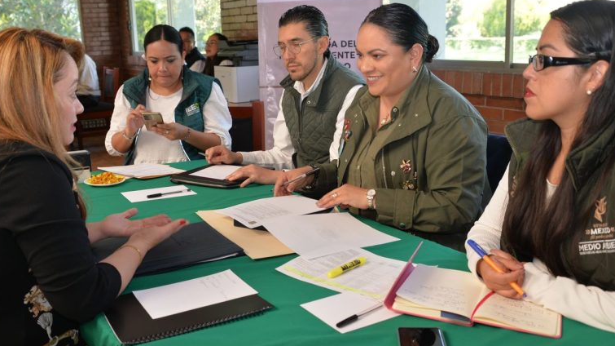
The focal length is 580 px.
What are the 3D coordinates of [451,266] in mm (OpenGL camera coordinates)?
(346, -224, -1404)

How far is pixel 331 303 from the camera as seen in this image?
1.20 metres

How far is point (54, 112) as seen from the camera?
1.22 meters

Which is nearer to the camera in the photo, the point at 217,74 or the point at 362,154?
the point at 362,154

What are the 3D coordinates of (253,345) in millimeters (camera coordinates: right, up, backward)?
(-96, -306, -1041)

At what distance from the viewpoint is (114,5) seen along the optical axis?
9632mm

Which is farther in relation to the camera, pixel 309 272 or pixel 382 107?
pixel 382 107

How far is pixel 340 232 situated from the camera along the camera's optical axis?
1.63 metres

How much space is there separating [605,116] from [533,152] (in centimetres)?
21

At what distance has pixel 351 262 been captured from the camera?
1370 mm

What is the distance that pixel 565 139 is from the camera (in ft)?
4.54

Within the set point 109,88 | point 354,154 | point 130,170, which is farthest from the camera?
point 109,88

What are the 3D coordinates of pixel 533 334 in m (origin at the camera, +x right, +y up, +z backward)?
(0.41, -0.29, -1.06)

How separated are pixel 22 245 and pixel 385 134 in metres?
1.20

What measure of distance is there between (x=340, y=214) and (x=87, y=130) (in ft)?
19.0

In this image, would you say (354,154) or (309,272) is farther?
(354,154)

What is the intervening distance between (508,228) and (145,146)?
2096mm

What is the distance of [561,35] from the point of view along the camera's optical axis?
1276 mm

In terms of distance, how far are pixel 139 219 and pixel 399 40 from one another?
1043mm

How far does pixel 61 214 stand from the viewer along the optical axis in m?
1.12

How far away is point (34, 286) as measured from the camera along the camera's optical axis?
1168mm

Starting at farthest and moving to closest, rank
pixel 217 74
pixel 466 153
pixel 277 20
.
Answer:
1. pixel 217 74
2. pixel 277 20
3. pixel 466 153

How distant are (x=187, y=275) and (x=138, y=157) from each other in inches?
69.9
